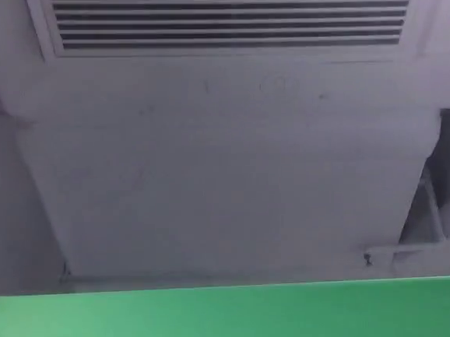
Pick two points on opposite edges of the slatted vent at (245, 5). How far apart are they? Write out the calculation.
True span ≈ 47.9 cm
Endpoints: (51, 7), (407, 5)
Span in the image = √((407 − 51)² + (7 − 5)²) = 356 px
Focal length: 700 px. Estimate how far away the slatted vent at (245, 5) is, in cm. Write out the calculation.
Distance = focal length × true span ÷ span in the image = 700 × 47.9 ÷ 356 = 94.2 cm
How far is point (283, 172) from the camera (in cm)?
121.4
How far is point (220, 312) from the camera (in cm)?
65.5
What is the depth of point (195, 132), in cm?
112.5
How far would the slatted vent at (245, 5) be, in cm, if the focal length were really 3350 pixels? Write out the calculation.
Distance = focal length × true span ÷ span in the image = 3350 × 47.9 ÷ 356 = 450.7 cm
